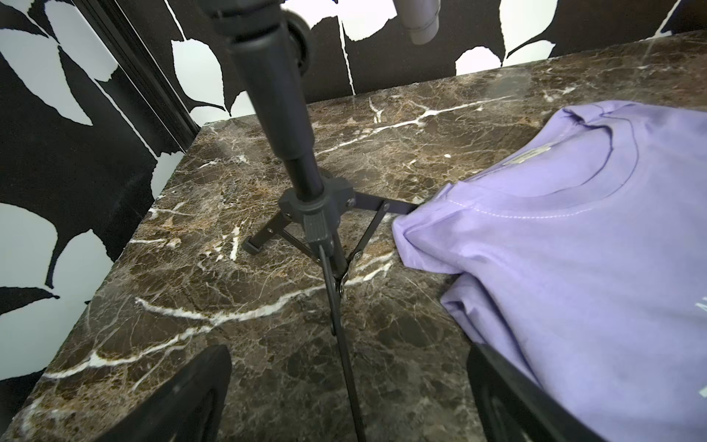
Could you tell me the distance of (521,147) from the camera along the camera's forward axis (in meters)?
0.253

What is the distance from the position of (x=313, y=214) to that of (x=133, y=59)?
419 mm

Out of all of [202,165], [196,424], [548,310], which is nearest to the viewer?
[196,424]

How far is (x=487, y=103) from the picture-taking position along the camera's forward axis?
0.316 metres

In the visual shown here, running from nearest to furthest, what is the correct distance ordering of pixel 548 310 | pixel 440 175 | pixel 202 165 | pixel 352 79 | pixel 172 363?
pixel 548 310, pixel 172 363, pixel 440 175, pixel 202 165, pixel 352 79

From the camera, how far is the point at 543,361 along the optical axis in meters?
0.128

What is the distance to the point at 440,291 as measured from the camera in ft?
0.592

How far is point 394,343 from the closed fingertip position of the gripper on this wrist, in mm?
80

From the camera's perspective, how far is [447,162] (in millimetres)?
263

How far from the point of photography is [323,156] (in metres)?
0.308

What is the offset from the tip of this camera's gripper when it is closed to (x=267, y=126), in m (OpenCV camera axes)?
(-0.033, -0.084, 0.006)

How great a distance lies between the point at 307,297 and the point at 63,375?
194mm

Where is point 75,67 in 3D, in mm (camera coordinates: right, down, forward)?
(-326, -165, 296)

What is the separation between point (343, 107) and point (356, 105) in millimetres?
22

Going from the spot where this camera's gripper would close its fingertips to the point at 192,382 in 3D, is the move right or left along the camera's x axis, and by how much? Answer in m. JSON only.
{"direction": "left", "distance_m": 0.048}

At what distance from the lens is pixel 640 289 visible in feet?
0.481

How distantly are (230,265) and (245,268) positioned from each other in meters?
0.016

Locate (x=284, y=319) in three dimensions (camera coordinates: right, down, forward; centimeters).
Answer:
(-4.7, 7.4, 18.7)

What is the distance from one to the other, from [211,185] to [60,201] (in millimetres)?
147

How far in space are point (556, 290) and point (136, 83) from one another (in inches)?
21.39

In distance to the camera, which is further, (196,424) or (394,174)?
(394,174)

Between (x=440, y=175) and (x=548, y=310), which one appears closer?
(x=548, y=310)

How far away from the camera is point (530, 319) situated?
0.141 metres

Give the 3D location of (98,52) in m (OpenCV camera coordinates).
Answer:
(-0.326, -0.200, 0.324)

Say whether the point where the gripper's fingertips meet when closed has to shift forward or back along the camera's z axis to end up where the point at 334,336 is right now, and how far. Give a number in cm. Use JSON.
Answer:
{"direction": "forward", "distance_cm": 7.7}

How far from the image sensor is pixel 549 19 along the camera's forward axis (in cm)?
34.7

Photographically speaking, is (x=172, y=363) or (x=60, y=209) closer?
(x=172, y=363)
